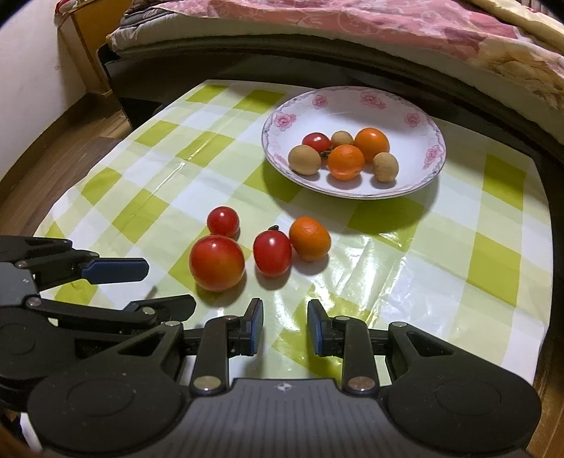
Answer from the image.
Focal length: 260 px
Distance (the point at (306, 278), the point at (202, 344)) (centimetres) ... 13
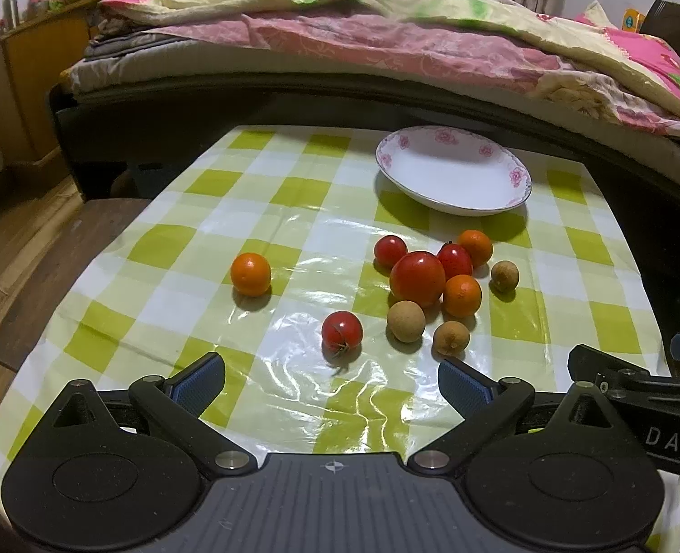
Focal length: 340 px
Distance (the point at (489, 172), the point at (387, 99)) (centimetres) ... 17
